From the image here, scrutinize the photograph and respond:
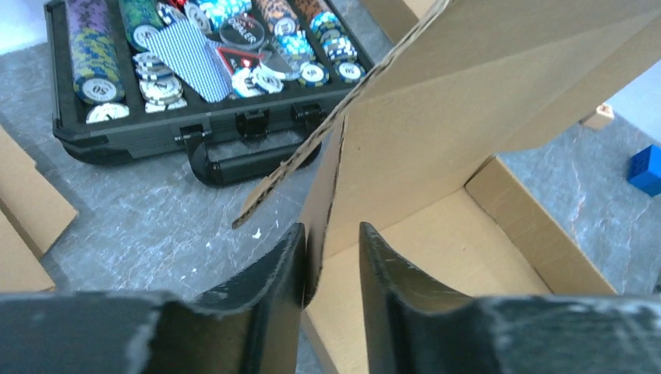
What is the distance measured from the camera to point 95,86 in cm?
31.0

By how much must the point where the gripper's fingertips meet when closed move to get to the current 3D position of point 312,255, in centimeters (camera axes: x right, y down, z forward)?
(-0.7, 0.7, -2.3)

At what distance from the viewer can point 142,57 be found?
1.151 feet

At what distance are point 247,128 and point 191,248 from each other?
0.419 feet

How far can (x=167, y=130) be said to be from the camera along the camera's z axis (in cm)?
31.2

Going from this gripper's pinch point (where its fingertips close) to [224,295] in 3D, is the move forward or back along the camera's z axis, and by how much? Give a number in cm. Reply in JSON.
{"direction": "back", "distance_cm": 7.6}

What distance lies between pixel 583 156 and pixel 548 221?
22.7 cm

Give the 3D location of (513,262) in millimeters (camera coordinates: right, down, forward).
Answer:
(200, 85, 377)

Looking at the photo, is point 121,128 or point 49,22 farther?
point 49,22

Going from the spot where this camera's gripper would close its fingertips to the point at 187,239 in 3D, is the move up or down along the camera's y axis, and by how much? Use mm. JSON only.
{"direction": "down", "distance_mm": 30}

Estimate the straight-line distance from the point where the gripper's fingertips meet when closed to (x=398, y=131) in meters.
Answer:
0.055

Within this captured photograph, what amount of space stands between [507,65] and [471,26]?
0.196 ft

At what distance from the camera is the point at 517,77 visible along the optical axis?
17.7 cm

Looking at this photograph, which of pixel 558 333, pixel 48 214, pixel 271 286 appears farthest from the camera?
pixel 48 214

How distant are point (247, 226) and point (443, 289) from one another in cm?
27.9

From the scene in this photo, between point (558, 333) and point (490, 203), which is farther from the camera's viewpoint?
point (490, 203)

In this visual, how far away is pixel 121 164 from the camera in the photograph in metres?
0.338

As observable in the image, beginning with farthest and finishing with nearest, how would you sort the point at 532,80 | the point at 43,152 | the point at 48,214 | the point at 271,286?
1. the point at 43,152
2. the point at 48,214
3. the point at 532,80
4. the point at 271,286

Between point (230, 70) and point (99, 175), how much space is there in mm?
167

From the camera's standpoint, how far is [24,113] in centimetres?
34.5

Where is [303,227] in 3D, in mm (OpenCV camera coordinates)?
(-13, 16, 138)

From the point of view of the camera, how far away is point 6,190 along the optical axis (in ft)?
0.931

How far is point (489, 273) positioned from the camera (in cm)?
36.4

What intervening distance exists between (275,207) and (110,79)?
0.638 ft

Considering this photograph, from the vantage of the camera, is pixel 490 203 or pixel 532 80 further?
pixel 490 203

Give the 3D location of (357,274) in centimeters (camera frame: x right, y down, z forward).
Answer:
(2.1, 8.5, 33.2)

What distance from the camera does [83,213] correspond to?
1.008 ft
